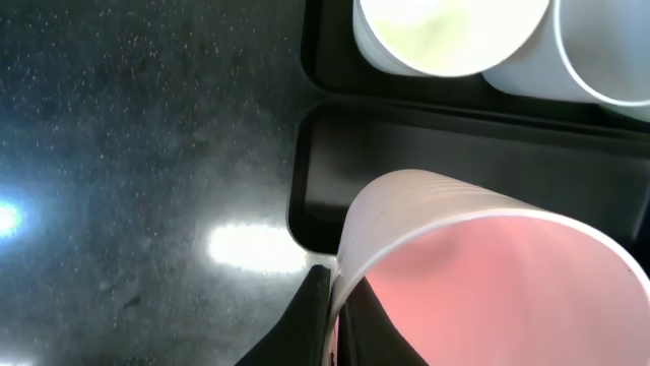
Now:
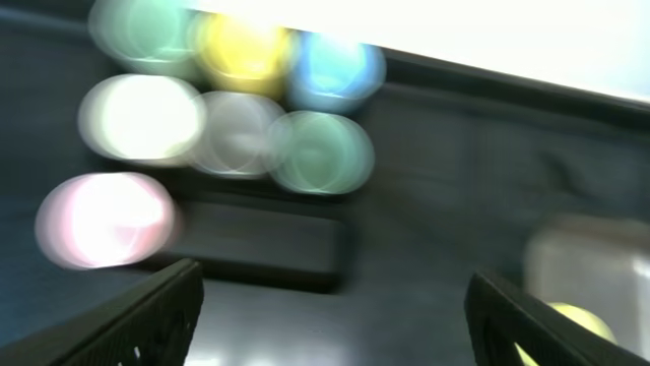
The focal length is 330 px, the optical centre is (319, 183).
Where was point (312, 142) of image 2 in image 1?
out of view
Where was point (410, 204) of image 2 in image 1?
out of view
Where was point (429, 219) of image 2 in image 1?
out of view
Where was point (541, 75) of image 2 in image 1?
out of view
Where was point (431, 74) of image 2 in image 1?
out of view
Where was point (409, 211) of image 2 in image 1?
out of view
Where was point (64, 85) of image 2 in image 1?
out of view
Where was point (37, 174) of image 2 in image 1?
[237, 91]
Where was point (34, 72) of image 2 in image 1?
out of view
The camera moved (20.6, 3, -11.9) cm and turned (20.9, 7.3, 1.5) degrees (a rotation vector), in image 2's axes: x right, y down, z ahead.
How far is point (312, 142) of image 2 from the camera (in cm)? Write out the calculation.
In image 1: out of view, so can't triangulate
Estimated depth: about 31.8 cm
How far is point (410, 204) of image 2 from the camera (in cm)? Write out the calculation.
In image 1: out of view, so can't triangulate
Estimated depth: about 41.0 cm
